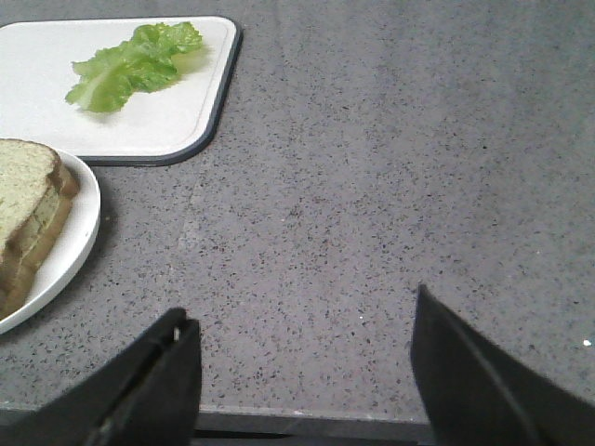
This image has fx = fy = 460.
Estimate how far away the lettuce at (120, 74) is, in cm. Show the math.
Actual size ≈ 14.8 cm
Edges: (69, 103), (198, 31)
Size in the image = √((198 - 69)² + (103 - 31)²) = 148 px
Distance from the camera = focal length × actual size / size in the image = 460 × 14.8 / 148 = 46.0 cm
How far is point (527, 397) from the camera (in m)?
0.071
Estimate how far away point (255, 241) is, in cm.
33.2
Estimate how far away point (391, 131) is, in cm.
39.7
